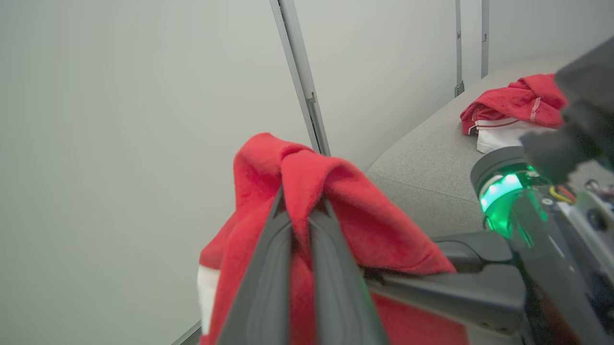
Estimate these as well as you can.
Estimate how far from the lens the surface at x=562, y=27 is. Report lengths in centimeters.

88.1 centimeters

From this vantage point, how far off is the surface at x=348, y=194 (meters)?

0.086 meters

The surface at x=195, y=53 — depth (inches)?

20.1 inches

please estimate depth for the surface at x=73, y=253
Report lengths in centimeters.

43.3 centimeters

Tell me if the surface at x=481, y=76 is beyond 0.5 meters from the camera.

Yes

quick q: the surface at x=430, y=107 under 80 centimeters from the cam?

No

